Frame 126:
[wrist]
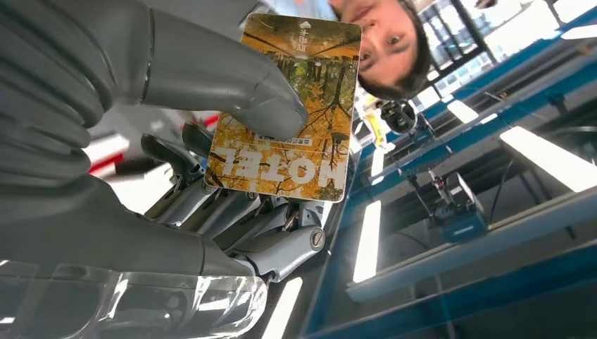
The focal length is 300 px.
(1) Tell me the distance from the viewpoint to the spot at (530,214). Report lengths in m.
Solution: 1.88
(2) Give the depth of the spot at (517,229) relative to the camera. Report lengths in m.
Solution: 1.89
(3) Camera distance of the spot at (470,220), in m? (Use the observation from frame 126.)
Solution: 1.82
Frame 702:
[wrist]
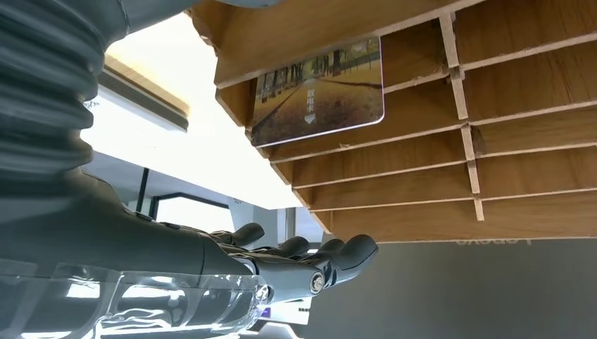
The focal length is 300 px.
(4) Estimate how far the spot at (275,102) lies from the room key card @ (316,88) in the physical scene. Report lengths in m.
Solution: 0.02
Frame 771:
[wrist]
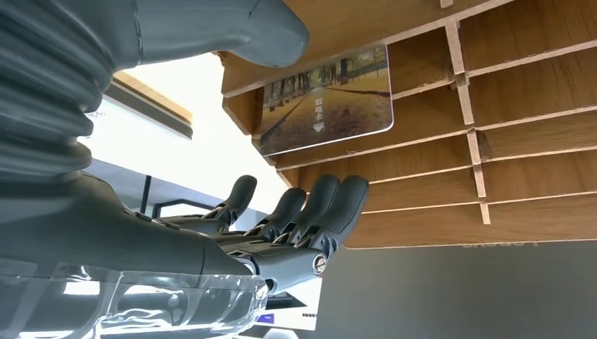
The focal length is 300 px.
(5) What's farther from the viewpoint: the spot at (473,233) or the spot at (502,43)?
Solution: spot at (473,233)
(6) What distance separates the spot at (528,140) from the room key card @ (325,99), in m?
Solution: 0.10
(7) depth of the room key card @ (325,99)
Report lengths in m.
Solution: 0.12
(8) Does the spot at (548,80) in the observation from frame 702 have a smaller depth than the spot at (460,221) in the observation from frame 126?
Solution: Yes
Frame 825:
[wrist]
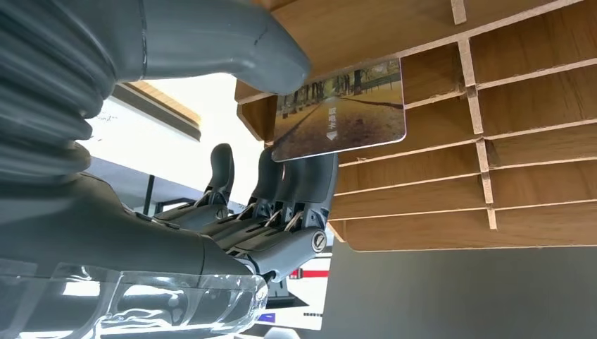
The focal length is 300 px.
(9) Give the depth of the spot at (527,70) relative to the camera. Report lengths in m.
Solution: 0.11
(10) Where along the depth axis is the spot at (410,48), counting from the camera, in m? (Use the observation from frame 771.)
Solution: 0.13
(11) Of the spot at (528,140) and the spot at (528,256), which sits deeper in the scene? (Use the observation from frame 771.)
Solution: spot at (528,256)
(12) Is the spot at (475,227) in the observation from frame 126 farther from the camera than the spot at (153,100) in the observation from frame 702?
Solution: Yes
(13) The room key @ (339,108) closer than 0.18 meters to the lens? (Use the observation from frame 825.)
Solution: Yes
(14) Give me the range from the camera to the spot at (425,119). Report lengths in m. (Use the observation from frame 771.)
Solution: 0.15
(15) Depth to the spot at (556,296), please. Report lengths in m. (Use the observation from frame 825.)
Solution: 0.25
